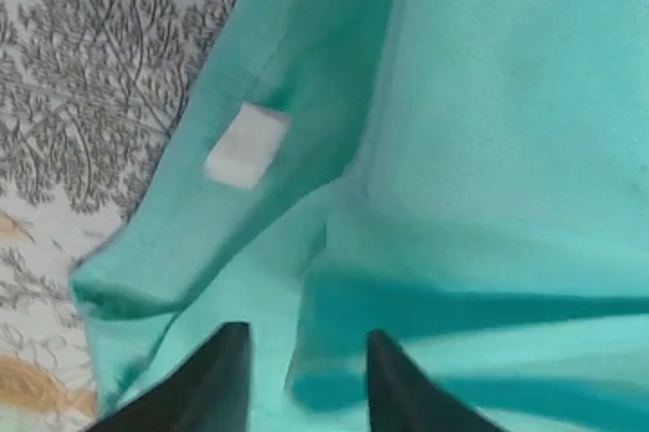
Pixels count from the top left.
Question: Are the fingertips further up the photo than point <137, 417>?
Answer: Yes.

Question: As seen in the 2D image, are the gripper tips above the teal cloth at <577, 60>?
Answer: No.

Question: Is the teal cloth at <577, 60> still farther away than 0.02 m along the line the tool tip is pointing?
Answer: Yes.

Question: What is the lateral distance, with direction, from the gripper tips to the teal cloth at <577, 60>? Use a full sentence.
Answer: The lateral offset of the teal cloth at <577, 60> from the gripper fingertips is 0.060 m to the right.

